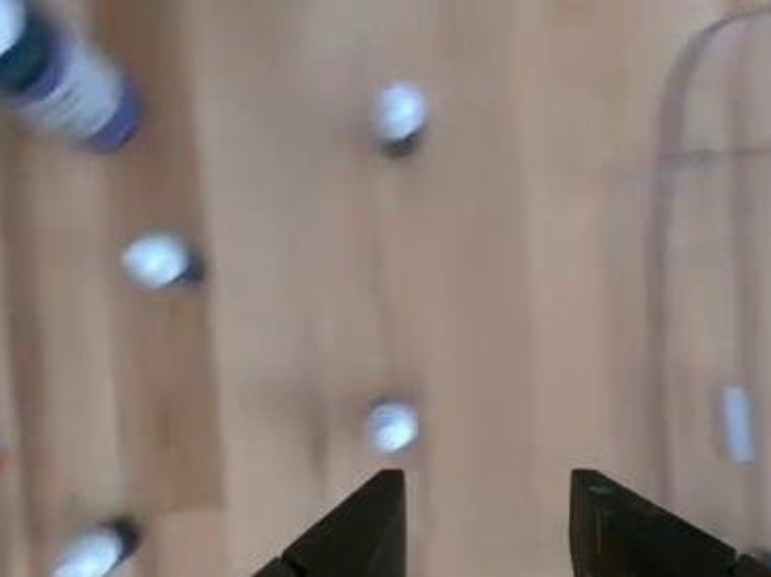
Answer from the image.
Which edge of the image, right or left, is the white-capped bottle at (93, 554) closer to than the gripper is?
(1) right (2) left
(2)

If you ran np.fliplr on the photo, which side would the white-capped bottle at (93, 554) appear on, right or left?
(1) left (2) right
(2)

